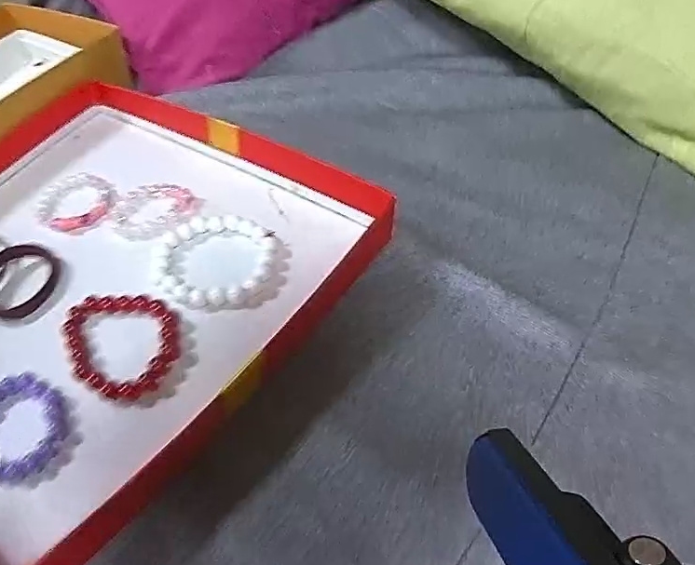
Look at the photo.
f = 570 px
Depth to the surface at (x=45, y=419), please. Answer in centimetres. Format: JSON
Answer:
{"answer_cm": 23.3}
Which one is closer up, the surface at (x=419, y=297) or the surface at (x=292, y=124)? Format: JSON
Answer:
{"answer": "surface at (x=419, y=297)"}
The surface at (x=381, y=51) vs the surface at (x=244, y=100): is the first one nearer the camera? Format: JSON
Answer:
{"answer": false}
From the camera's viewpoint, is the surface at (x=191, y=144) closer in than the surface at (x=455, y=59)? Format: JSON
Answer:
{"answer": true}
